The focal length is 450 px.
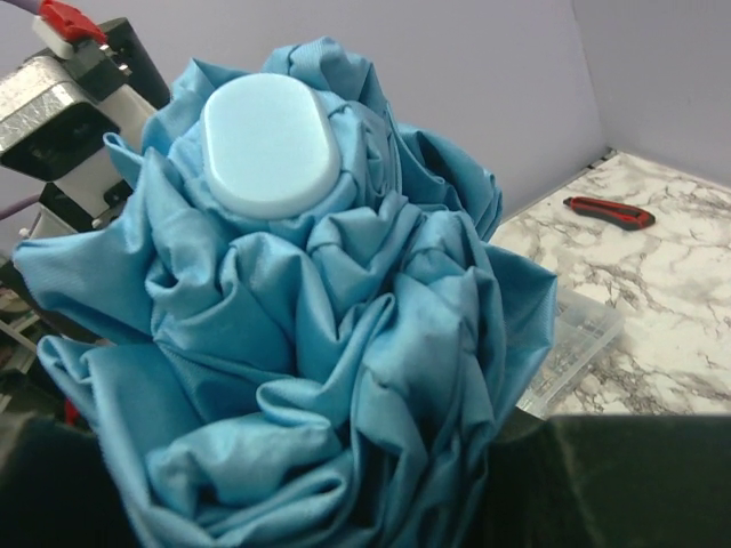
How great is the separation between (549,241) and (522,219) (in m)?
0.09

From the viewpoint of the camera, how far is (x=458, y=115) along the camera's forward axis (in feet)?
2.65

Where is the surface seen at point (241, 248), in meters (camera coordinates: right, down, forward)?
(-0.021, -0.005, 0.073)

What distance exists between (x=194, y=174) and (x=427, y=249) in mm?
44

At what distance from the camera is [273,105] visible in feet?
0.27

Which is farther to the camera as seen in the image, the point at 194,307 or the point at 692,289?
the point at 692,289

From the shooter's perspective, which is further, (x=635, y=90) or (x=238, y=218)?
(x=635, y=90)

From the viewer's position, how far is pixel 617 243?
691 mm

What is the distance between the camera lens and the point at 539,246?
2.540 feet

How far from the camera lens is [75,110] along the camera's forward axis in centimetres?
17.6

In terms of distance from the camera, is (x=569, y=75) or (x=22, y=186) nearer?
(x=22, y=186)

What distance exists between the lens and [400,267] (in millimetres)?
78

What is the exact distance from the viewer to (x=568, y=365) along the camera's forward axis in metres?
0.58

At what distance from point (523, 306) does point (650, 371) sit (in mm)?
535

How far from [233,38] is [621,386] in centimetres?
72.0

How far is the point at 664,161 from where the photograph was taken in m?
0.77

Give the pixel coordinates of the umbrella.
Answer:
[331, 343]

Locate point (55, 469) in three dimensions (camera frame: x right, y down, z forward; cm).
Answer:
(-2.2, 1.4, 3.2)
